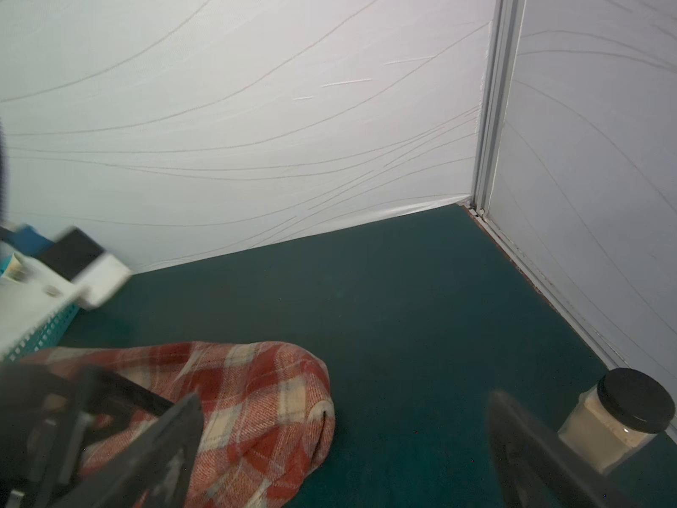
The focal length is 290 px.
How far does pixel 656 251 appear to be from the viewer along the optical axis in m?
0.285

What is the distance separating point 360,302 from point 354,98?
332mm

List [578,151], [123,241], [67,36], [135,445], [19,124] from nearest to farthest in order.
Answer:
[135,445], [578,151], [67,36], [19,124], [123,241]

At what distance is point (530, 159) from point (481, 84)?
163 mm

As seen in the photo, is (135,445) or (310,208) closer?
(135,445)

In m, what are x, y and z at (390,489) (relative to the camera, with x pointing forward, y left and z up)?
(0.292, -0.052, -0.222)

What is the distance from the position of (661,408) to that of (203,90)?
25.40 inches

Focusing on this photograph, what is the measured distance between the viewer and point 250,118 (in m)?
0.501

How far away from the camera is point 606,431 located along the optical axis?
236 millimetres

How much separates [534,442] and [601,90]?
409 millimetres

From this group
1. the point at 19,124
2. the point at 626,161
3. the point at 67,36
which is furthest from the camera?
the point at 19,124

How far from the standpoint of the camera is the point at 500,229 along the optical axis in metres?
0.550

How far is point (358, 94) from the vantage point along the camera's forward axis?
494 millimetres

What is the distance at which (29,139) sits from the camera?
0.482 m

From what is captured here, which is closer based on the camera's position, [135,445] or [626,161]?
[135,445]

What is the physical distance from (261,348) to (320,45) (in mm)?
431

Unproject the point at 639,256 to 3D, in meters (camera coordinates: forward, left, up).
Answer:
(0.303, -0.324, -0.002)

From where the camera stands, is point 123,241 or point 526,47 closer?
point 526,47

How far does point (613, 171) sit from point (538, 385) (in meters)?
0.246

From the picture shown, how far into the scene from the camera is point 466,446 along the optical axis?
308 mm

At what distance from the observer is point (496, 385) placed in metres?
0.348

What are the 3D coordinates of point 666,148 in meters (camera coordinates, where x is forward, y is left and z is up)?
(0.262, -0.308, 0.094)

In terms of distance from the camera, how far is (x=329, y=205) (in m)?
0.626
